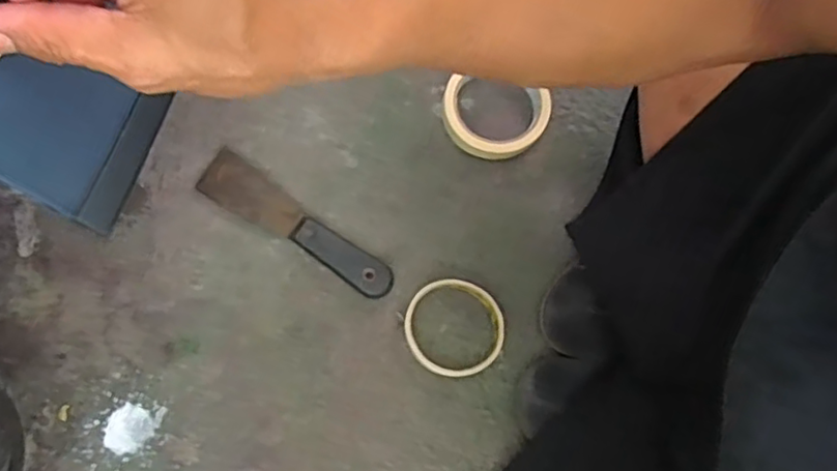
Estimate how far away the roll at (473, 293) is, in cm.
56.6
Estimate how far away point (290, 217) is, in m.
0.580
